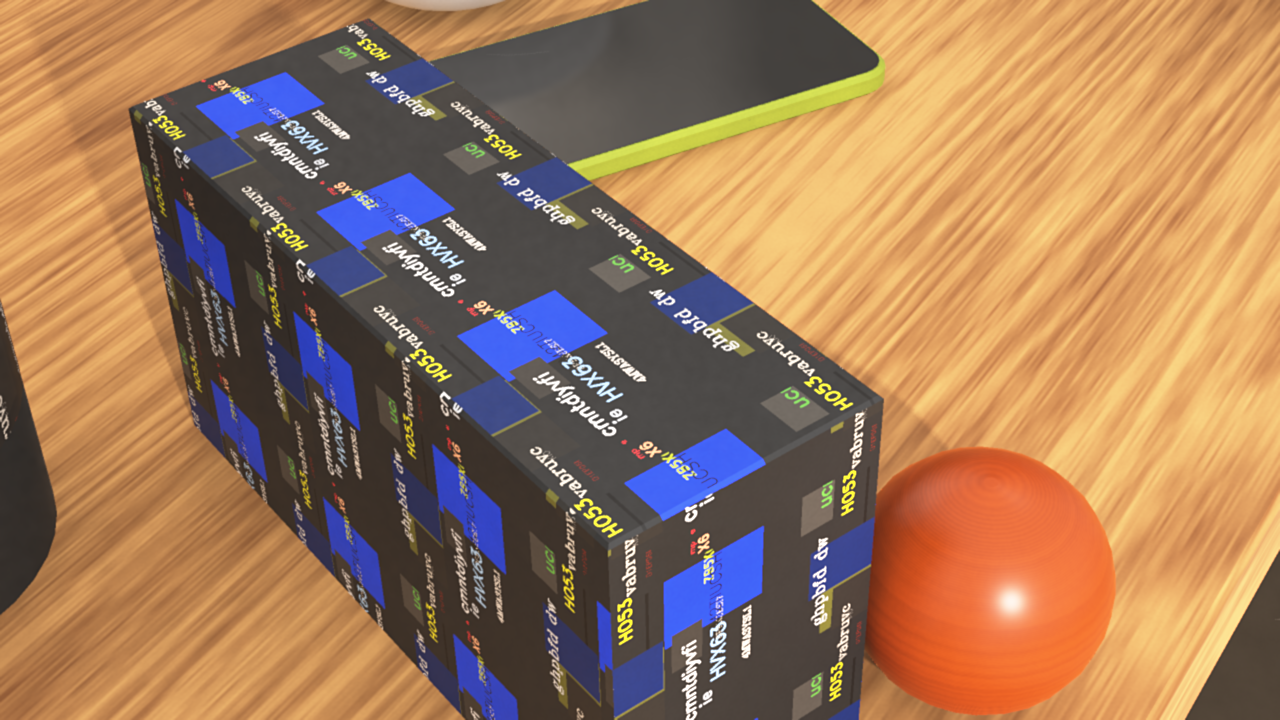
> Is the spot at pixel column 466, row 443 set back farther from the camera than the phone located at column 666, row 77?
no
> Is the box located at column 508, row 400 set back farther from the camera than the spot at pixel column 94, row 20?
no
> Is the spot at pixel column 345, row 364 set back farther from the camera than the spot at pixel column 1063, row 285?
no
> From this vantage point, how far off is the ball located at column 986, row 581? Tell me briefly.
Roughly 40.0 cm.
